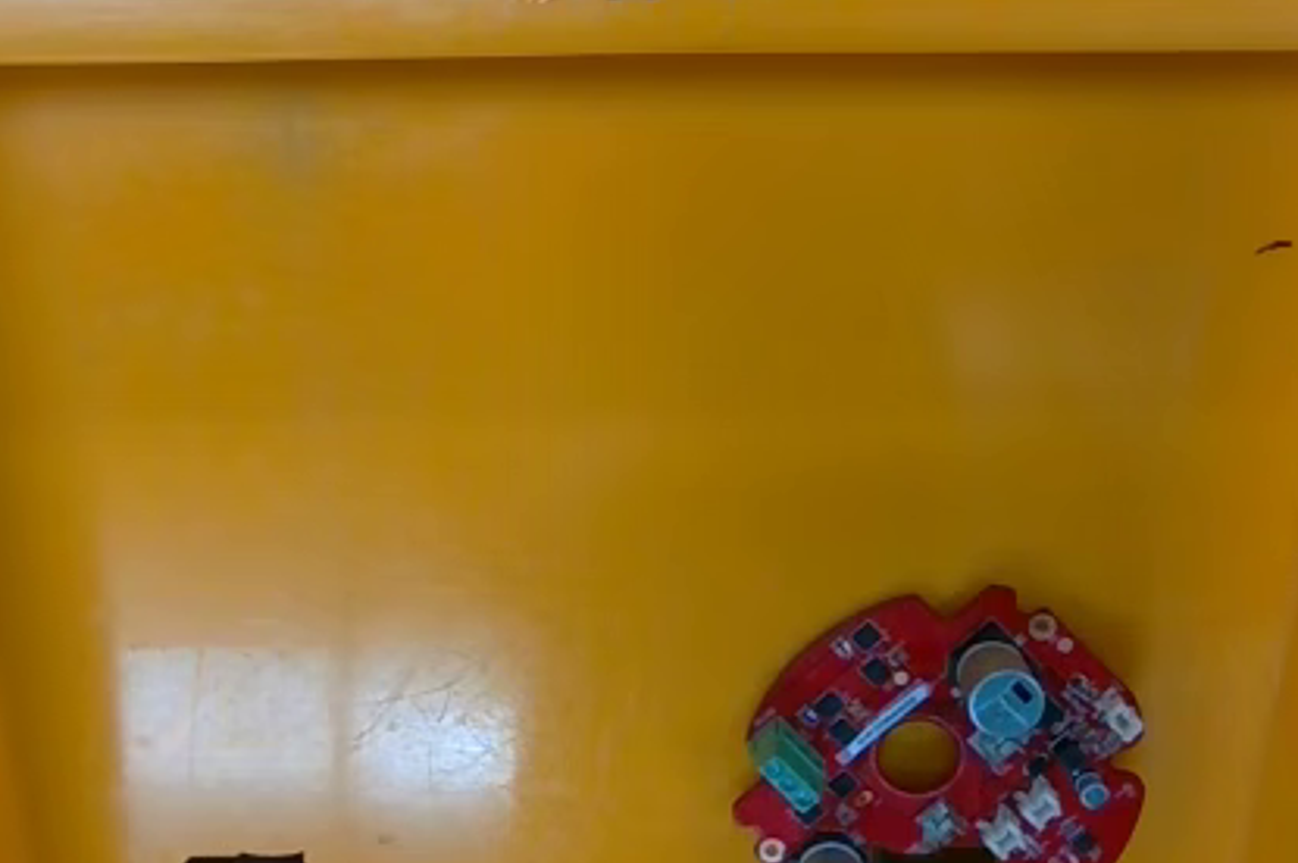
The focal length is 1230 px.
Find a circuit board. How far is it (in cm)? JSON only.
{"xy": [939, 795], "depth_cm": 28.4}
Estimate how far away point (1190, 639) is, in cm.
28.5
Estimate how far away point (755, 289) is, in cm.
25.5
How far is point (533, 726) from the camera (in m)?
0.286
